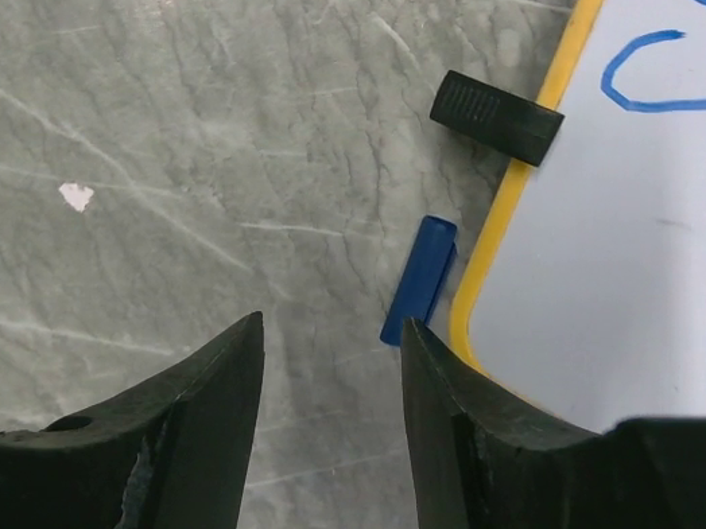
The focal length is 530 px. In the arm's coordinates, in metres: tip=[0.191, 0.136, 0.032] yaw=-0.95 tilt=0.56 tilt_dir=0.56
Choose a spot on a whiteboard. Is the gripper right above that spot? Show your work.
Whiteboard: pixel (621, 308)
Going straight down, the gripper lands at: (330, 296)
Offset right in the picture ≈ 0.071 m
Offset up in the picture ≈ 0.013 m, after correcting for the viewing angle (in raw pixels, the point is below the landing spot)
Picture right, in the arm's axes = (cos(yaw), sin(yaw)) = (cos(-0.95), sin(-0.95)) = (0.582, -0.813)
Picture up, in the arm's axes = (-sin(yaw), cos(yaw)) = (0.813, 0.582)
Move = offset right × picture right + offset up × picture up = 0.071 × (0.582, -0.813) + 0.013 × (0.813, 0.582) = (0.052, -0.050) m
Goal = tip + move = (0.191, 0.136) + (0.052, -0.050) = (0.243, 0.086) m
Distance to move = √(0.052² + (-0.050)²) = 0.072 m
Lined up (within 0.02 m)? 0.072 ≥ 0.02, so no
